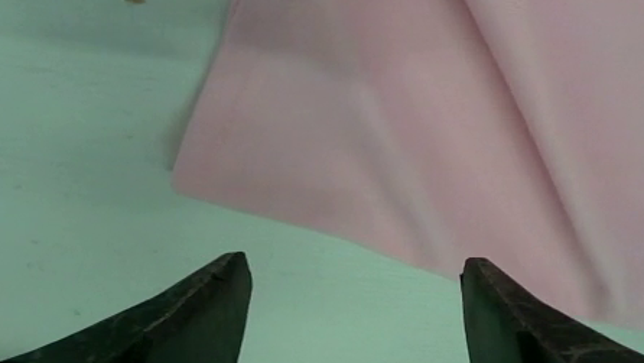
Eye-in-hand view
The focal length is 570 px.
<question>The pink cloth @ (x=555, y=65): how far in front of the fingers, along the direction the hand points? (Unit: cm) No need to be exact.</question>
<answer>roughly 9 cm</answer>
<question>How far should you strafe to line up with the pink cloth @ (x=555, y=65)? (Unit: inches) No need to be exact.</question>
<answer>right: 3 in</answer>
